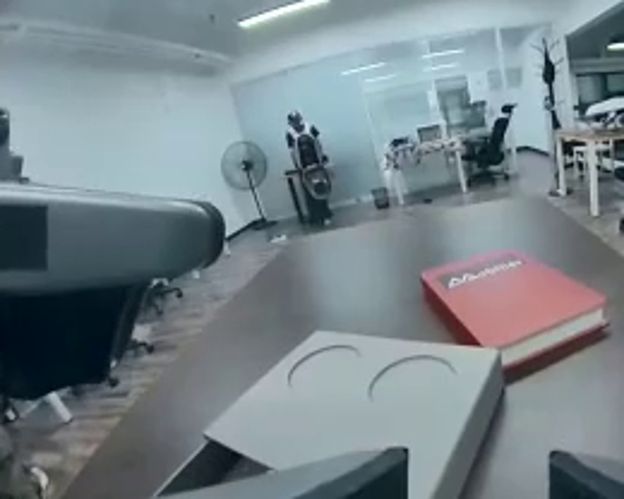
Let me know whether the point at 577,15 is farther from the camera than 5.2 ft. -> Yep
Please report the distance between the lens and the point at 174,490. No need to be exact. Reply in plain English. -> It's roughly 1 ft from the lens.
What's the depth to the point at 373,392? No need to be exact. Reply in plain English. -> I'd say 1 ft.
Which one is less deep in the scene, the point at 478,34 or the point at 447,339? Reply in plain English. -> The point at 447,339 is the nearer one.
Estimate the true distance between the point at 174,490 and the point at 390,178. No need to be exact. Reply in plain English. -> Just about 18 ft.
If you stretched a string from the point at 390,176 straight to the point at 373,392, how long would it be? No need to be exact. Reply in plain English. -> About 17 ft, straight-line.
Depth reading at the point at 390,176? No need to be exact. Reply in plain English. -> 18 ft or so.
